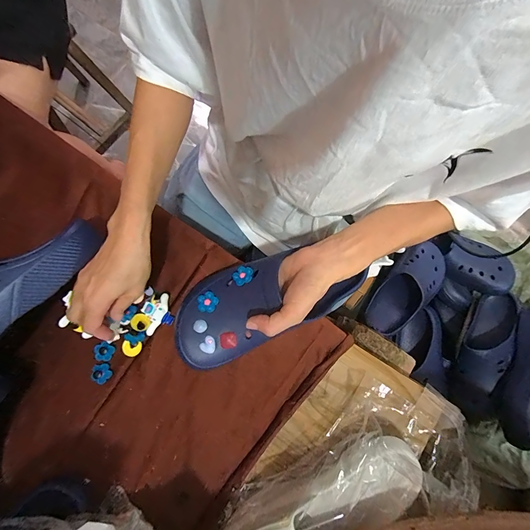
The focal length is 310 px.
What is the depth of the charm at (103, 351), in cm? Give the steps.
Endpoints: (93, 350), (115, 350)
Real span ≈ 2.9 cm
Span in pixels = 115 − 93 = 22 px
Depth = focal length × real span / span in pixels = 310 × 2.9 / 22 = 40.9 cm
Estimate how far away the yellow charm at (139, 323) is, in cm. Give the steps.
Endpoints: (146, 315), (134, 330)
Real span ≈ 2.5 cm
Span in pixels = √((146 − 134)² + (330 − 315)²) = 19 px
Depth = focal length × real span / span in pixels = 310 × 2.5 / 19 = 40.8 cm
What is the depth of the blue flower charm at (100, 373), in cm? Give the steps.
Endpoints: (102, 363), (101, 384)
Real span ≈ 2.8 cm
Span in pixels = √((102 − 101)² + (384 − 363)²) = 21 px
Depth = focal length × real span / span in pixels = 310 × 2.8 / 21 = 41.3 cm
